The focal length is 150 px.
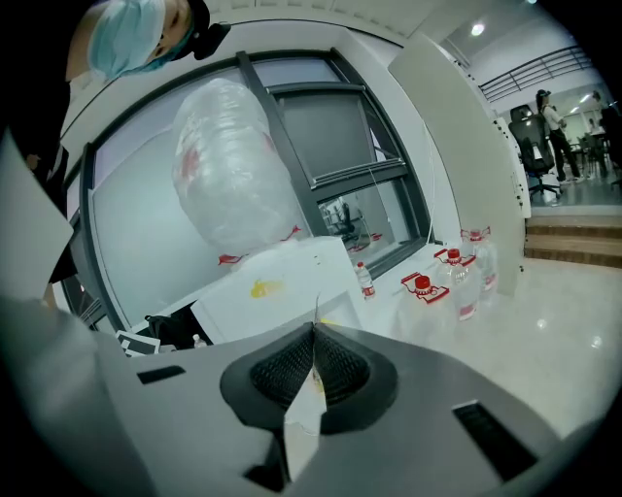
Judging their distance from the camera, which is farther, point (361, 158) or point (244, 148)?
point (361, 158)

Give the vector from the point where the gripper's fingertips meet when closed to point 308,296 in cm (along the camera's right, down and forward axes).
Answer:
(-0.2, 3.0, 14.5)

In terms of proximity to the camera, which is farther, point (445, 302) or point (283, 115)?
point (283, 115)

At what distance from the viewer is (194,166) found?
8.40 inches

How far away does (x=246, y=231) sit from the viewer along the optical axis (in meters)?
0.252

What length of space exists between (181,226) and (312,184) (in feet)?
2.868

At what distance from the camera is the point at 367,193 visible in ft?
4.565

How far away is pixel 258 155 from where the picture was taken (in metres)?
0.245

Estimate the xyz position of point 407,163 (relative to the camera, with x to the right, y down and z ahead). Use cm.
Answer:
(77.0, -70.8, 97.8)

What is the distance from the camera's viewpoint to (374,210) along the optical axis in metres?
1.465

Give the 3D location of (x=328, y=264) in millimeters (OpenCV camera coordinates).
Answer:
(27, 26, 259)

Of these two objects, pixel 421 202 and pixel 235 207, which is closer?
pixel 235 207

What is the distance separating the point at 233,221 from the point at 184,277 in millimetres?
923

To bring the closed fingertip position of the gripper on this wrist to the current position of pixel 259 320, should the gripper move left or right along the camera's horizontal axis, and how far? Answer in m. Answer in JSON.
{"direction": "left", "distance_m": 0.087}

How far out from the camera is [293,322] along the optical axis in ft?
0.819

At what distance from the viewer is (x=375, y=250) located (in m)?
1.570

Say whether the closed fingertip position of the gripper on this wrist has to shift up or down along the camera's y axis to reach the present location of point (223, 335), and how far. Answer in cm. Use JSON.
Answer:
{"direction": "down", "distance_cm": 10.3}

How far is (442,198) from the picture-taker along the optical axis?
84.9cm

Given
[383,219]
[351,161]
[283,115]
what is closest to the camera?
[283,115]

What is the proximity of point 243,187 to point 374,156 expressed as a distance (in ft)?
4.294

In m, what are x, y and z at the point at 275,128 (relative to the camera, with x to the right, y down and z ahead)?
(-0.232, -0.739, 0.727)

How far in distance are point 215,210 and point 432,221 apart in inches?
55.97

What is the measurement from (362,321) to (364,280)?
20.38 inches

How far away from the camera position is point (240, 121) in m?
0.230

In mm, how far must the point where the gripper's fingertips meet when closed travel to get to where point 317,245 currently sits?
161

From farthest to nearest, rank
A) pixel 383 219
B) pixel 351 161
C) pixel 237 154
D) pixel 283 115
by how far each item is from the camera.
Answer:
pixel 383 219
pixel 351 161
pixel 283 115
pixel 237 154

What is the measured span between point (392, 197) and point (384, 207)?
141mm
